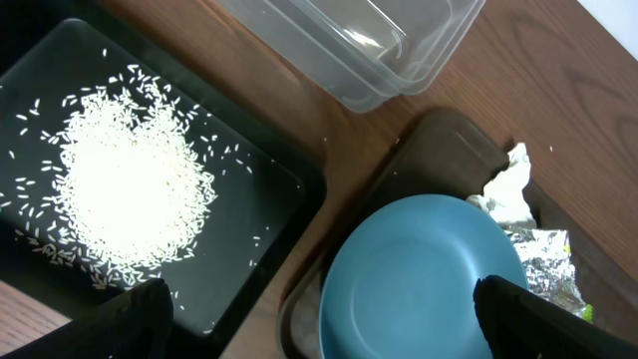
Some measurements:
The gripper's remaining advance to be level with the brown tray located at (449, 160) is 9.9 inches.
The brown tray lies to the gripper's right.
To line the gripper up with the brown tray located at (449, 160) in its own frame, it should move 5.4 inches right and 2.4 inches down.
